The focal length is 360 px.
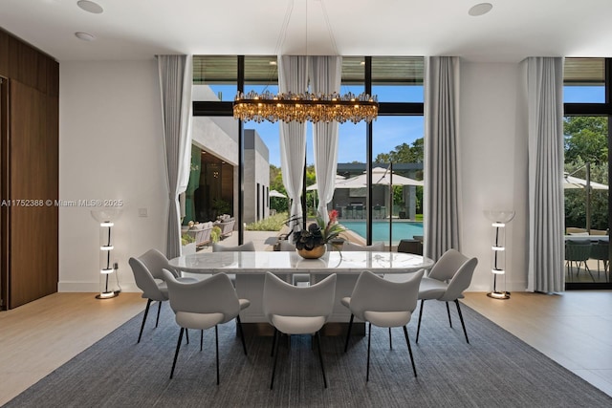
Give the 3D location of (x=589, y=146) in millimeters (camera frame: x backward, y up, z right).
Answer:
(-5520, 877, 4334)

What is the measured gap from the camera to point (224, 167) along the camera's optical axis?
548cm

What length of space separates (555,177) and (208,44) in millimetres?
5138

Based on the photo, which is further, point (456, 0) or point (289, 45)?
point (289, 45)

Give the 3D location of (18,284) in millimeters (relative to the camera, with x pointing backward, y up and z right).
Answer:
(-4508, -1003, -3588)

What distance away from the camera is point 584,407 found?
91.7 inches

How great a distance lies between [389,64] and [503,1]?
190 cm

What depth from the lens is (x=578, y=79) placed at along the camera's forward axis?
17.9 feet

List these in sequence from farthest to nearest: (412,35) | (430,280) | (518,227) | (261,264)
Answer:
(518,227) → (412,35) → (430,280) → (261,264)

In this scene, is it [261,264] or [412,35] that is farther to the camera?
[412,35]

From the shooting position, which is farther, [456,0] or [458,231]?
[458,231]

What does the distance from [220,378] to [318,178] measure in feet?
10.2

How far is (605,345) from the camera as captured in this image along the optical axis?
132 inches

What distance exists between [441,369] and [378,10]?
3591mm

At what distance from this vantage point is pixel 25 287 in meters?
4.62

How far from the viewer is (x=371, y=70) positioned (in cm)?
540

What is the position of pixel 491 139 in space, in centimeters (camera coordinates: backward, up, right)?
(-533, 96, 275)

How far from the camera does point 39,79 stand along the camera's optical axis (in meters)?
4.86

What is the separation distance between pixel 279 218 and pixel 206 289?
114 inches

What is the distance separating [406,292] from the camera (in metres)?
2.65

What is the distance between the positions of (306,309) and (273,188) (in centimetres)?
309

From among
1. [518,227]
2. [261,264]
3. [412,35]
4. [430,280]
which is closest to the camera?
[261,264]

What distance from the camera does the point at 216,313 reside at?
8.87 feet
